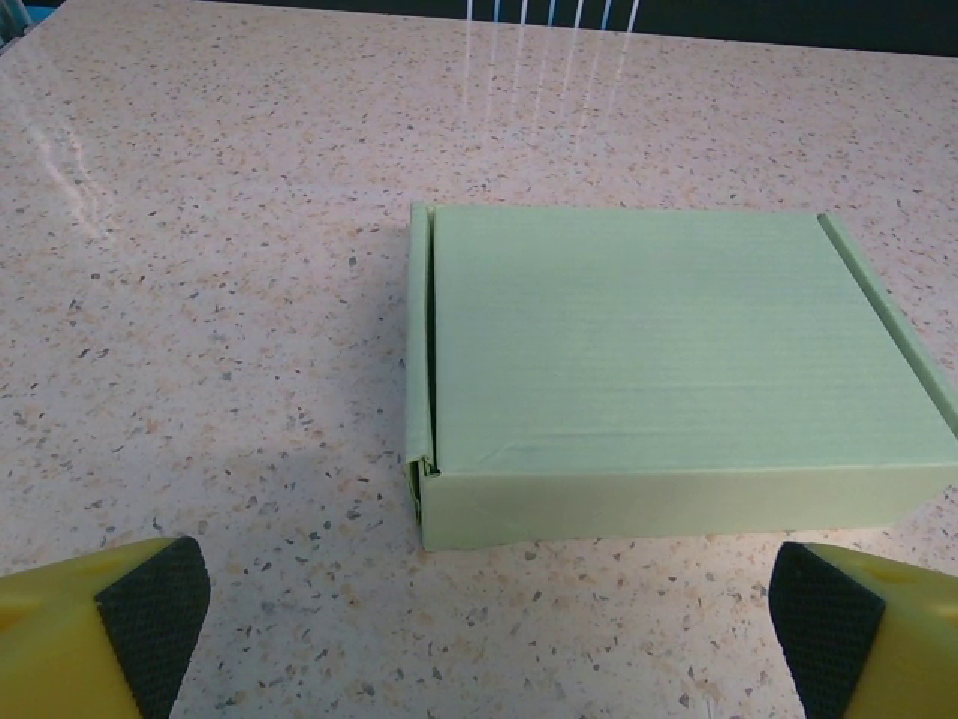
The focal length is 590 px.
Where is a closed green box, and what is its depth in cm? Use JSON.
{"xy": [659, 375], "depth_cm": 16.0}
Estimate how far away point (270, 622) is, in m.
0.152
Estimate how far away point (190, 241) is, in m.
0.240
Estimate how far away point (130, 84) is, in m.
0.315
